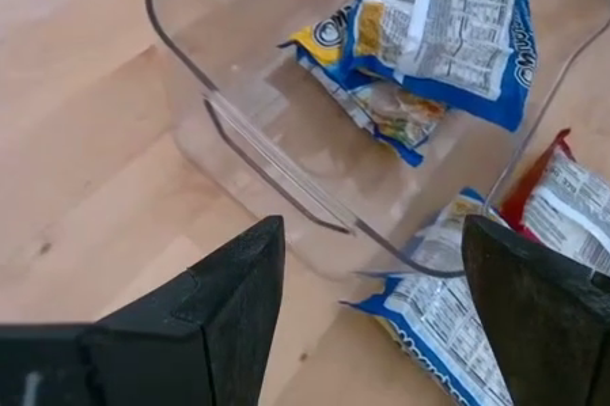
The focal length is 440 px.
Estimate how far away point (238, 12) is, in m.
0.293
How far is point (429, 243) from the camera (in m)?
0.249
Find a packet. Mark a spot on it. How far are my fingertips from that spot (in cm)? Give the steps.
Where the fingertips would meet: at (378, 243), depth ≈ 11.0 cm
Packet: at (438, 21), depth ≈ 25.8 cm
Forward = object depth − fingertip depth = 25.8 − 11.0 = 14.8 cm
Right of the fingertips ≈ 4.9 cm
Down from the fingertips ≈ -10.4 cm
Total distance = √(forward² + right² + down²) = √(14.8² + 4.9² + (-10.4)²) = 18.7 cm
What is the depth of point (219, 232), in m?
0.238
